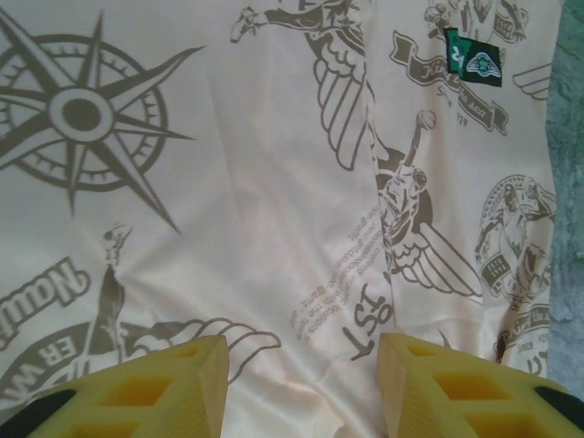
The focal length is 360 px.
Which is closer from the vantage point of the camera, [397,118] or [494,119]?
[397,118]

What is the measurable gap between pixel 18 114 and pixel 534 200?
14.29 inches

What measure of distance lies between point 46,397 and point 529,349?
1.083 feet

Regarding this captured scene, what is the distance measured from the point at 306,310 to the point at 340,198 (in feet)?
0.228

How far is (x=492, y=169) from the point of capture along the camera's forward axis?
0.287m

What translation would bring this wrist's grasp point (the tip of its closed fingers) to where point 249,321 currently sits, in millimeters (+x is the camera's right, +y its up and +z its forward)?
(-26, -19, 95)

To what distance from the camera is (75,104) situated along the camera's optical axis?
0.159 meters

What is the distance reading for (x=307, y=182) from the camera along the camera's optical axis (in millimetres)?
208

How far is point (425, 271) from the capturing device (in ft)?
0.796

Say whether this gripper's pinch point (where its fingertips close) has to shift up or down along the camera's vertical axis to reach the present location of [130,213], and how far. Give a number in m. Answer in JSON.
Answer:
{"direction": "up", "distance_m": 0.038}

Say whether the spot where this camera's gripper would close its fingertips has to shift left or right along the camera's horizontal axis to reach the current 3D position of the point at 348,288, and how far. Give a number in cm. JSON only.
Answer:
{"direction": "right", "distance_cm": 2.9}

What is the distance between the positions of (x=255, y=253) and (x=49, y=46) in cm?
13.3

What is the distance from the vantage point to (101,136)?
0.163 metres

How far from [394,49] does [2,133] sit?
9.07 inches

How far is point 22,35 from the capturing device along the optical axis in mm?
151

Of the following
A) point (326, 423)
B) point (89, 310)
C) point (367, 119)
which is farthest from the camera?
point (367, 119)

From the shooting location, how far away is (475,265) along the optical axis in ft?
0.860

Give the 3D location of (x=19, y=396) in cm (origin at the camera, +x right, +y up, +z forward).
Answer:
(-11.2, -7.1, 14.3)

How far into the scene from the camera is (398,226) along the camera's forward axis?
0.236 meters

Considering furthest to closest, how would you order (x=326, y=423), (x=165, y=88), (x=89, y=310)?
(x=326, y=423) > (x=165, y=88) > (x=89, y=310)

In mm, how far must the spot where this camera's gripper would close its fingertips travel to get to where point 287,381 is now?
112

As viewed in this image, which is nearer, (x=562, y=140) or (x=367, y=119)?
(x=367, y=119)

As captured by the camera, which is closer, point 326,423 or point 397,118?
point 326,423

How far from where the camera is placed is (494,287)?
0.902 feet

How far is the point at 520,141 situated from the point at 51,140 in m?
0.339

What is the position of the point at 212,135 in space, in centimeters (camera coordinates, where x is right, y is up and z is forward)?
(-4.4, 4.4, 18.6)

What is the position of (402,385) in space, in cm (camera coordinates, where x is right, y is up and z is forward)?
(2.2, -3.4, 7.2)
